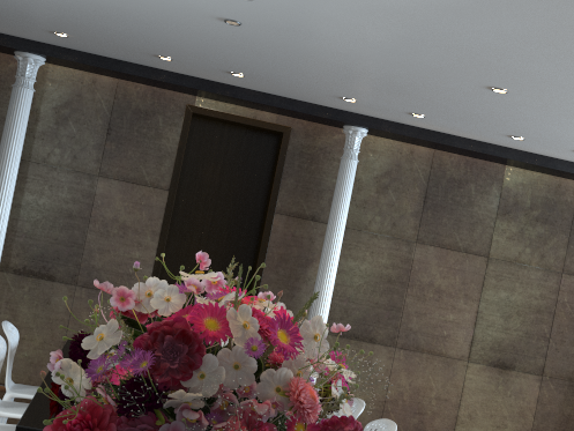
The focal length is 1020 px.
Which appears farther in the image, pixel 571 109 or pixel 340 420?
pixel 571 109

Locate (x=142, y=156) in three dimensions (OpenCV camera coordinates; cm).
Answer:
(-131, -53, 927)

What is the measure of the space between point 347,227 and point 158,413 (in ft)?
26.5

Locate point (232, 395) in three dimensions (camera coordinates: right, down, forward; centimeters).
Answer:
(-8, 28, 156)

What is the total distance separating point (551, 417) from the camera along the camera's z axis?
981cm

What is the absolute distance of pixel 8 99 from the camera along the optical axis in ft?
29.8

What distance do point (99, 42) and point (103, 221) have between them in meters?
1.75

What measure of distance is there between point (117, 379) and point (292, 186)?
7854 mm

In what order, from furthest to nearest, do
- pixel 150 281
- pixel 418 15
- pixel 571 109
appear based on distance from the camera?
pixel 571 109 → pixel 418 15 → pixel 150 281

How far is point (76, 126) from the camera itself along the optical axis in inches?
361

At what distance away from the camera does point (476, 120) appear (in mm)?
8373

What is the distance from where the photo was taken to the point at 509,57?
6.14 meters

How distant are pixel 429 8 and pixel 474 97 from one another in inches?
83.9

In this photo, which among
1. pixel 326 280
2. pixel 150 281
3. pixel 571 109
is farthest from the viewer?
pixel 326 280

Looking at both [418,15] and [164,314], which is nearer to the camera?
[164,314]

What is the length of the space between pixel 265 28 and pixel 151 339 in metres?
5.30

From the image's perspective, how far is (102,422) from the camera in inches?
60.2

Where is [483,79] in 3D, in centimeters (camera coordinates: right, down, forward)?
(130, -90, 685)

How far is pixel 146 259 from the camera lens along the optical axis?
9.25m

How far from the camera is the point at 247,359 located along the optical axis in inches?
61.4

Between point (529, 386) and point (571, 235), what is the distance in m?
1.50

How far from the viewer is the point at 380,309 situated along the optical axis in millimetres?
9576

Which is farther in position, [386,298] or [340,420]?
[386,298]
